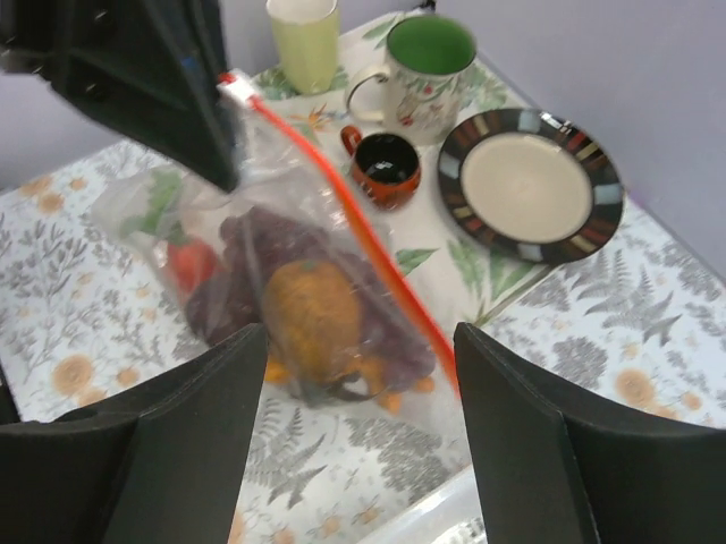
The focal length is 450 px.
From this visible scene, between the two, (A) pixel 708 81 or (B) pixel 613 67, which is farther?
(B) pixel 613 67

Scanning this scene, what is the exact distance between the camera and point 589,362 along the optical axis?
467mm

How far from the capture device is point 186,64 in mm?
169

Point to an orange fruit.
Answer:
(312,319)

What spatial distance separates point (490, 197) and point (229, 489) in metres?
0.481

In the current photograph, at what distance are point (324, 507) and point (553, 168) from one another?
0.463m

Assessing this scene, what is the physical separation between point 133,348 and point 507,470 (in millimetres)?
455

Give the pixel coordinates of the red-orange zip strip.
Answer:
(354, 219)

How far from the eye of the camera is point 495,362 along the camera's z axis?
10.5 centimetres

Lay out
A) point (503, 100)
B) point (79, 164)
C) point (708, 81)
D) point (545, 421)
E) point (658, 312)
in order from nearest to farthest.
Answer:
point (545, 421), point (708, 81), point (658, 312), point (79, 164), point (503, 100)

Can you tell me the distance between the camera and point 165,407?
0.256 feet

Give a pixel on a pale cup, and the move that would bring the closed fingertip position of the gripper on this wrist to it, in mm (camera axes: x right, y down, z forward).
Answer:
(304, 39), offset (-67, -298, 369)

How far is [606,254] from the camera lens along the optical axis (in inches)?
20.53

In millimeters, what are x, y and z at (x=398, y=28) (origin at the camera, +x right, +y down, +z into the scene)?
(40, -283, 504)

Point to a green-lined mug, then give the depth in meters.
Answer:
(425, 62), 0.530 meters

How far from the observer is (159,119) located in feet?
0.598

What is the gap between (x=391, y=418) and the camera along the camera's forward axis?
1.435 feet

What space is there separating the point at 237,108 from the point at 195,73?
20 millimetres

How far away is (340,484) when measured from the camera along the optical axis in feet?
1.350

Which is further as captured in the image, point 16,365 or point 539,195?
point 539,195

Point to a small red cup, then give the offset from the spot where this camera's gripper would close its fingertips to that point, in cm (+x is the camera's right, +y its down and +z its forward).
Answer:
(386, 170), offset (2.8, -14.4, 37.6)

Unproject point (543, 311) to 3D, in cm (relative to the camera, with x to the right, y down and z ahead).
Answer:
(19.9, 3.8, 48.9)
